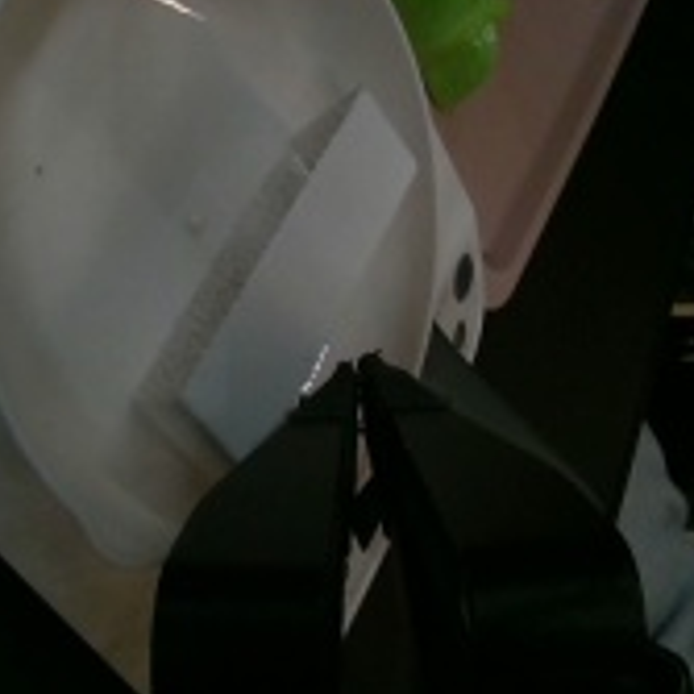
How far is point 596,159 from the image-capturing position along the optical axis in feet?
1.061

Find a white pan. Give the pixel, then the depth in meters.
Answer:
(151,147), 0.145 meters

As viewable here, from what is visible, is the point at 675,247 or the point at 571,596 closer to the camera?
the point at 571,596

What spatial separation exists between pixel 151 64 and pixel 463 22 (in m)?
0.127

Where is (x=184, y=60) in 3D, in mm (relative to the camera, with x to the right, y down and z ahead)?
(-39, -51, 149)

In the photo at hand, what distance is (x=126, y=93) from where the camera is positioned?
5.56 inches

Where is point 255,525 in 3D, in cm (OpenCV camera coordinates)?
(-1.2, 1.7, 8.4)

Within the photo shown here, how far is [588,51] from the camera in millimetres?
319

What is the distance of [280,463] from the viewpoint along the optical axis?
0.099m

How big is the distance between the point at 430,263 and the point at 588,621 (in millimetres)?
105

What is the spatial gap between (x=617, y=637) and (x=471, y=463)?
0.095 ft

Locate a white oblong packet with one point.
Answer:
[292,272]

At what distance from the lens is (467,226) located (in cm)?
23.6

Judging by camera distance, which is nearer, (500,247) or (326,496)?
(326,496)

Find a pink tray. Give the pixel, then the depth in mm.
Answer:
(583, 64), 316 mm

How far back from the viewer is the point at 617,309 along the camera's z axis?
1.113 feet

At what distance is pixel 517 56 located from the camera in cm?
28.3

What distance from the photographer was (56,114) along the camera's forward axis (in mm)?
131

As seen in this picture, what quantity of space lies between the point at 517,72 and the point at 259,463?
229mm

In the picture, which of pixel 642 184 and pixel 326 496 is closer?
pixel 326 496
